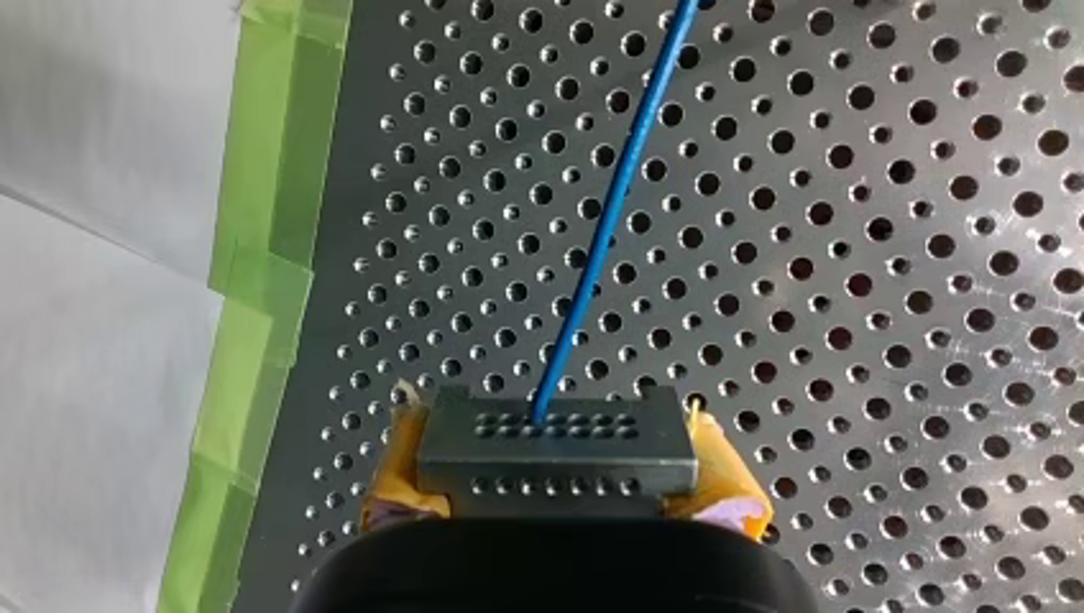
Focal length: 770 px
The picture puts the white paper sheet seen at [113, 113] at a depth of 35.4 cm.
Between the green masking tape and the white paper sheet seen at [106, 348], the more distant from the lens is the white paper sheet.
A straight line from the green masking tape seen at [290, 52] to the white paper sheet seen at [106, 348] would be 18.2 cm long.
